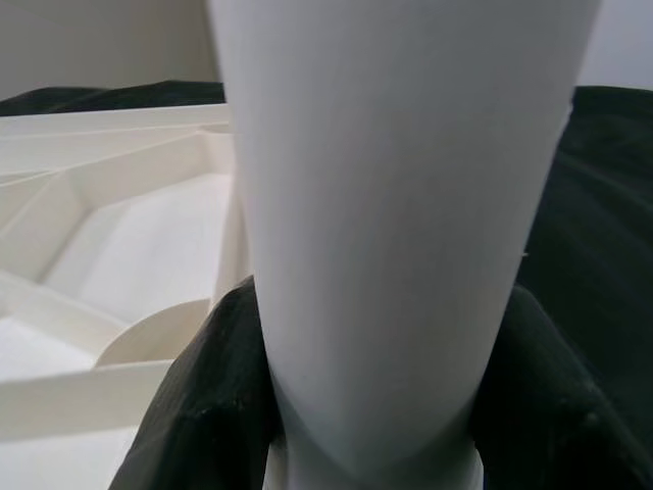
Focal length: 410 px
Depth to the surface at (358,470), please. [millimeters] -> 62 millimetres
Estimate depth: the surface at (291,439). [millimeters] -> 65 millimetres
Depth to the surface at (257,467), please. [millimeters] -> 60 millimetres
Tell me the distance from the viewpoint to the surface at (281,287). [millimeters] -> 55 millimetres
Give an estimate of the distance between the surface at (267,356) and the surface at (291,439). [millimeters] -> 15 millimetres
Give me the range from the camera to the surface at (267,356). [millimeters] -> 62 millimetres
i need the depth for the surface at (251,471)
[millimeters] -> 58 millimetres
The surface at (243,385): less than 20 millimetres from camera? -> No
